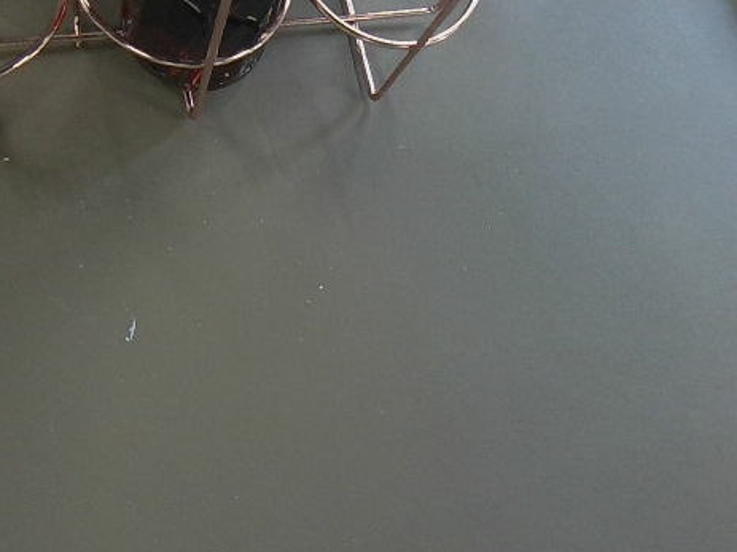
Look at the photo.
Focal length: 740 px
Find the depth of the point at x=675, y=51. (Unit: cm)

~42.9 cm.

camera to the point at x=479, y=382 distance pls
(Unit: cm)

~35.3 cm.

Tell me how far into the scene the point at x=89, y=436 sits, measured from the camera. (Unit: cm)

~29.4 cm.

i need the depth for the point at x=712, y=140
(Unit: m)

~0.425 m.

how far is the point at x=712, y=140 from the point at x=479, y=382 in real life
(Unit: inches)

~8.0 in.

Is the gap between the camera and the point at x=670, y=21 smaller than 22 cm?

No.

